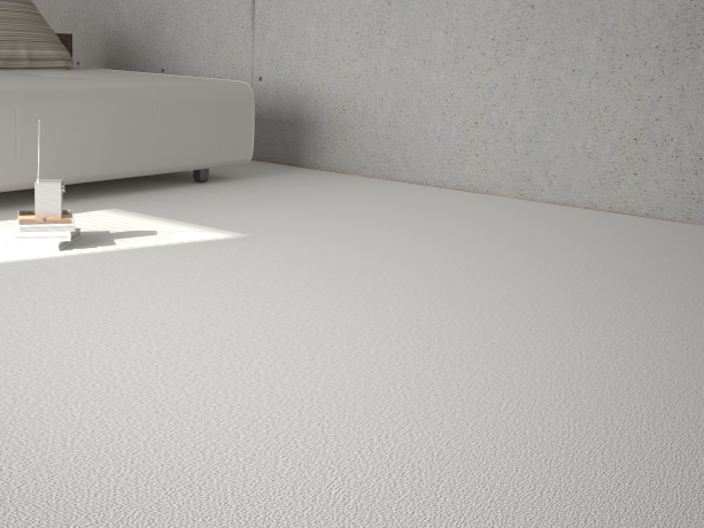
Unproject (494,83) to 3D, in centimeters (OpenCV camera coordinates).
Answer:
(74, -93, 517)

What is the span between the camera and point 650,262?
12.5 feet

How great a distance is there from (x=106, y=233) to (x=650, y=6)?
2.66 meters

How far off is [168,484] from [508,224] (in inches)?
113

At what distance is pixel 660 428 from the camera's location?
2.17 meters

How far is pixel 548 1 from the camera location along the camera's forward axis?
4920mm

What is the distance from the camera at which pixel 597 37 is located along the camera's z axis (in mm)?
4795

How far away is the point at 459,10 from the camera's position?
523cm

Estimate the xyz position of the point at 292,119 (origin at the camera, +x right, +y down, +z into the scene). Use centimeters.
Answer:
(-35, -86, 603)

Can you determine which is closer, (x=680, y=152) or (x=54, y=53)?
(x=680, y=152)

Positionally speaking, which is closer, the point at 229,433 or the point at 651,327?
the point at 229,433

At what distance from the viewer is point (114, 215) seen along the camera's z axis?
4.32 metres

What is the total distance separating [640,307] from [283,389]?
135cm

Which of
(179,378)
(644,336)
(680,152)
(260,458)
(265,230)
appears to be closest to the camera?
(260,458)

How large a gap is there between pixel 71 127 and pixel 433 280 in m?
1.95

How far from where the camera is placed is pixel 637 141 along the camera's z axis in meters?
4.76

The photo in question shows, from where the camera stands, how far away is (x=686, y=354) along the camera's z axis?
270 centimetres

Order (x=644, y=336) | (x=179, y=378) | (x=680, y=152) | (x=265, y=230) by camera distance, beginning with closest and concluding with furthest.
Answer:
(x=179, y=378) → (x=644, y=336) → (x=265, y=230) → (x=680, y=152)

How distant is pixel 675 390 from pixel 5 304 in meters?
1.84

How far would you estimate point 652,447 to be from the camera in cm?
208

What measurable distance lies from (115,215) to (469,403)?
2448 millimetres

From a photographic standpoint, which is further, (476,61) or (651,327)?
(476,61)

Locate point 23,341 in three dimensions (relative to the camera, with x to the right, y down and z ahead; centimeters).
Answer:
(-83, 19, 261)
